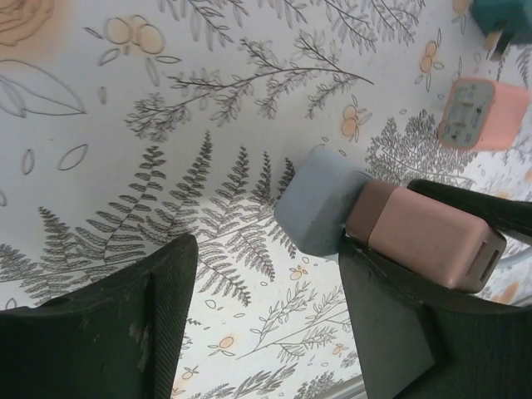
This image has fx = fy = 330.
Distance from the fingertips to the socket strip located at <475, 115>: 14.9 cm.
